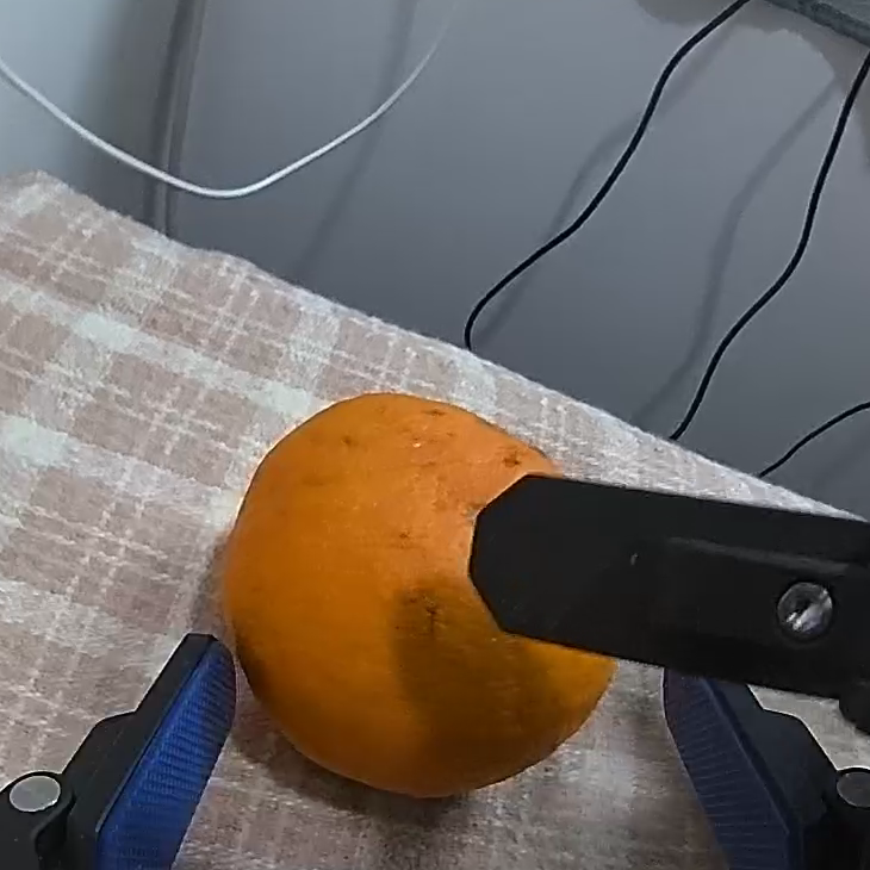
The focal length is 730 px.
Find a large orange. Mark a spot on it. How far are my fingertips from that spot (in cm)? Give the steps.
Where the fingertips would meet: pixel (451, 642), depth ≈ 13.1 cm
Large orange: pixel (364, 635), depth ≈ 10.2 cm
Ahead = object depth - fingertip depth = 10.2 - 13.1 = -2.9 cm
Right of the fingertips ≈ -1.2 cm
Down from the fingertips ≈ -0.8 cm
Distance = √(ahead² + right² + down²) = √((-2.9)² + (-1.2)² + (-0.8)²) = 3.2 cm
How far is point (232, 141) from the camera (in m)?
0.357
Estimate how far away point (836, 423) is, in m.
0.465
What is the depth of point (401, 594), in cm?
10.3
